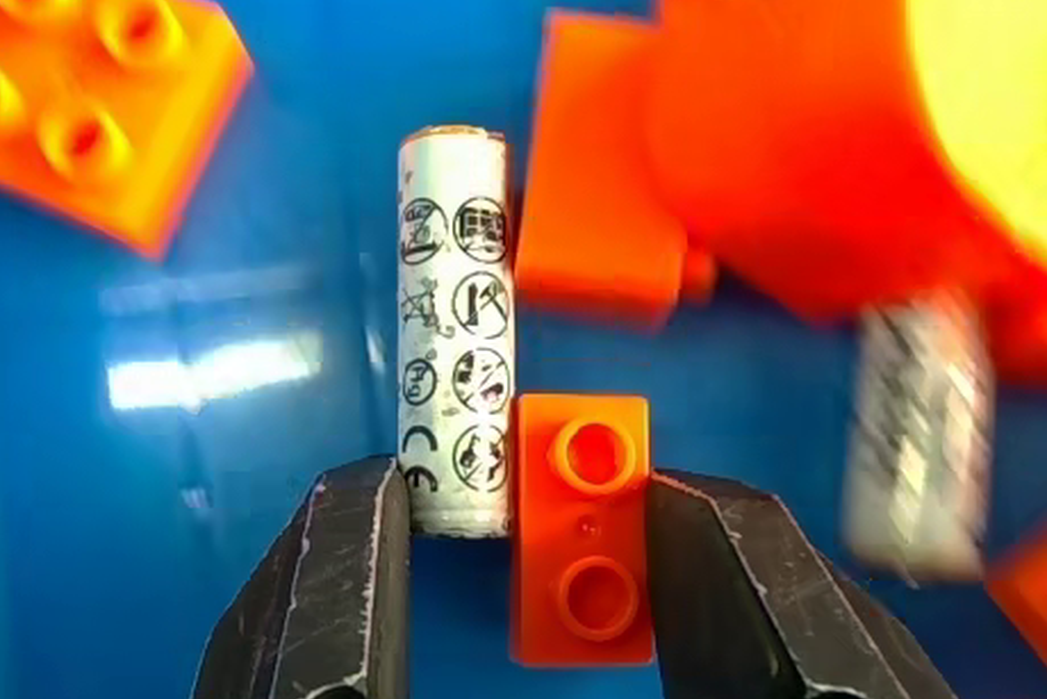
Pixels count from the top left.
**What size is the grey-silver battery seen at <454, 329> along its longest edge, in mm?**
49 millimeters

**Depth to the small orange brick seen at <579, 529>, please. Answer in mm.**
107 millimeters

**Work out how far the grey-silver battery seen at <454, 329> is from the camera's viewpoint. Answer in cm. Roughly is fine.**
11 centimeters

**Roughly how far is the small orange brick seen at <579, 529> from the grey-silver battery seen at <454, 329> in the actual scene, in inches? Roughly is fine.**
1 inch

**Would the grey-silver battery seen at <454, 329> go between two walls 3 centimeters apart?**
yes

